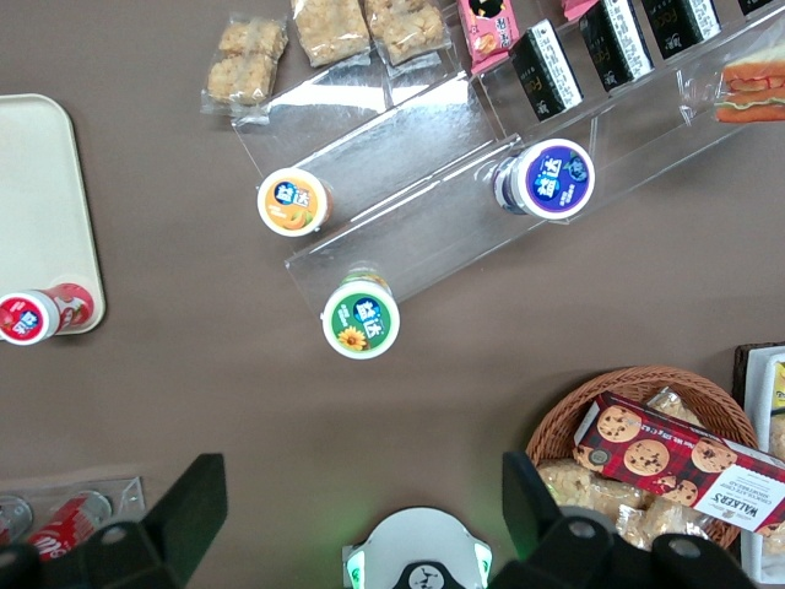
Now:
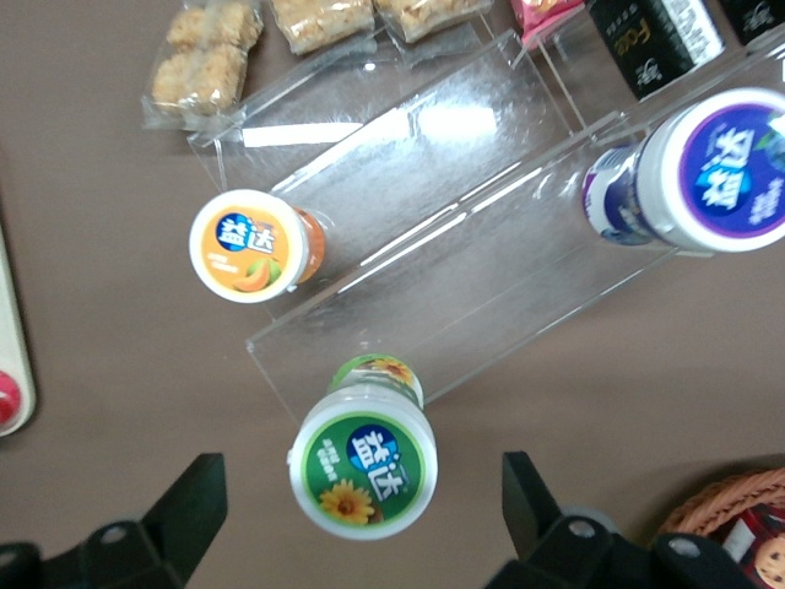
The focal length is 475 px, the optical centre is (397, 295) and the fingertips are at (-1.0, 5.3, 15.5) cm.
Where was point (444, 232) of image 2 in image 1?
[411, 200]
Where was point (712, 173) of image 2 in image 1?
[542, 179]
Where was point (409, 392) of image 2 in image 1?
[385, 289]
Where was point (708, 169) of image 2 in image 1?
[540, 177]
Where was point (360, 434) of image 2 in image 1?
[360, 302]
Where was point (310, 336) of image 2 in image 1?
[325, 260]
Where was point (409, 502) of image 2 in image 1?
[384, 339]
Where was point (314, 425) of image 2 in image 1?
[336, 297]
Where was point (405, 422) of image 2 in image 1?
[383, 298]
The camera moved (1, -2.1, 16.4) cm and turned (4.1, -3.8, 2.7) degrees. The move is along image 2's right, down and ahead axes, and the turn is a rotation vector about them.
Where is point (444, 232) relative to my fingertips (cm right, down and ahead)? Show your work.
Match in image 1: (411, 200)
Lens distortion: small
With the camera's turn undone = (411, 200) rotated by (-4.1, 3.8, -2.7) degrees = (439, 233)
Shift in x = 439 - 444 = -5 px, too small to triangulate
Estimated depth: about 25.1 cm
Right of the camera = (x - centre x) * depth / focal length = (444 - 397) * 25.1 / 475 = 2.5 cm
Down from the camera = (y - centre y) * depth / focal length = (232 - 295) * 25.1 / 475 = -3.3 cm
Offset = (right, down, depth) - fingertips = (2.5, -3.3, 25.1) - (-1.0, 5.3, 15.5) = (3.5, -8.6, 9.6) cm
Between the fingers? no
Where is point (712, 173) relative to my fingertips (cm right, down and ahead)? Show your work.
Match in image 1: (542, 179)
Lens distortion: small
With the camera's turn undone = (542, 179) rotated by (-4.1, 3.8, -2.7) degrees = (570, 205)
Shift in x = 570 - 712 = -142 px
Pixels from centre = 570 - 397 = 173 px
Depth = (focal length * move right - pixels from centre * move ahead) / shift = (475 * 1 - 173 * 16.4) / (-142) = (475 - 2837.2) / (-142) = -2362.2 / (-142) = 16.6 cm
Right of the camera = (x - centre x) * depth / focal length = (712 - 397) * 16.6 / 475 = 11.0 cm
Down from the camera = (y - centre y) * depth / focal length = (173 - 295) * 16.6 / 475 = -4.3 cm
Offset = (right, down, depth) - fingertips = (11.0, -4.3, 16.6) - (-1.0, 5.3, 15.5) = (12.0, -9.6, 1.1) cm
Between the fingers? no
